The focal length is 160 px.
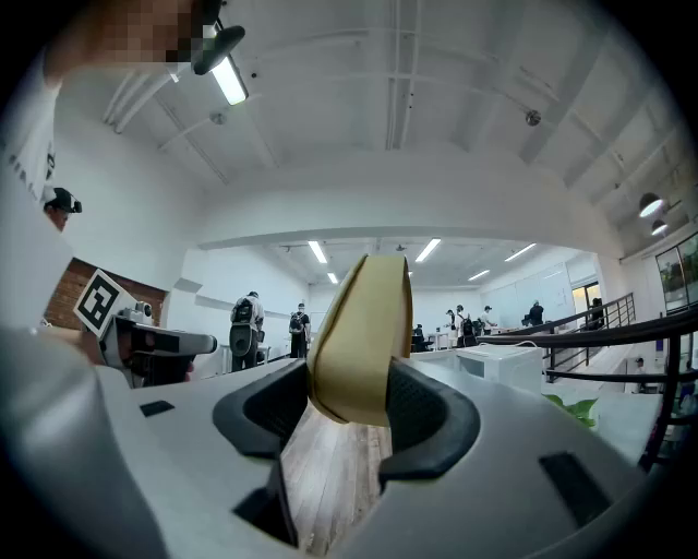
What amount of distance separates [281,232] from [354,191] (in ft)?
3.10

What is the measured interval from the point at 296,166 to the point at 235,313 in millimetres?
2302

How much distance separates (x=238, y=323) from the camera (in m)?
2.15

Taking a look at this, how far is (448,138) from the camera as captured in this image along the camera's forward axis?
5.864 feet

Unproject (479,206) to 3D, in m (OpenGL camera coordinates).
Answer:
(1.597, 0.839, -1.598)

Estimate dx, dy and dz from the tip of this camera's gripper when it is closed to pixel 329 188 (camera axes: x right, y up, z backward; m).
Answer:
(-0.199, 1.092, -1.704)

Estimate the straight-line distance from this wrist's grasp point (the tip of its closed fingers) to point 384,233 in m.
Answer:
1.78

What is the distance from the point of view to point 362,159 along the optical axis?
1.88 m

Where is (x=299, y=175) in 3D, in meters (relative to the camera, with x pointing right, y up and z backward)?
(-0.625, 1.315, -1.911)

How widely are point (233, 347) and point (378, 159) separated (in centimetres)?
330.4

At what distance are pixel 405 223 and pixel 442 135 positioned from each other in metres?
1.70

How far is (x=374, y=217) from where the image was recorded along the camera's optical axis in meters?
1.67

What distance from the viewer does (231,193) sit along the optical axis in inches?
78.02

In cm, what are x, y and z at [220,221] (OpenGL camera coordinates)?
(-173.6, 75.6, -187.9)

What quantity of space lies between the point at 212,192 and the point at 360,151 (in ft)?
7.86

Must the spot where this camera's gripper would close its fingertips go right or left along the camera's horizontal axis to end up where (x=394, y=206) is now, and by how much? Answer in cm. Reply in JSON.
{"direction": "right", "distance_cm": 51.6}

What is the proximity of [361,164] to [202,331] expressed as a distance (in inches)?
137.06

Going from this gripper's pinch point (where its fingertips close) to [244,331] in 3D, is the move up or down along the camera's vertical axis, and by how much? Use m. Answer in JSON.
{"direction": "down", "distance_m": 0.766}

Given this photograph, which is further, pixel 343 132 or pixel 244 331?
pixel 244 331

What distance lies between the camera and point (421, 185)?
1723 mm

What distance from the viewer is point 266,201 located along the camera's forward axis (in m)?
1.86

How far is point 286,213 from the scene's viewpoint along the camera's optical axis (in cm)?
178.2

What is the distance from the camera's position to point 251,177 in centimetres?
201.0

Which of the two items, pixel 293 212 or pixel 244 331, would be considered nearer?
pixel 293 212
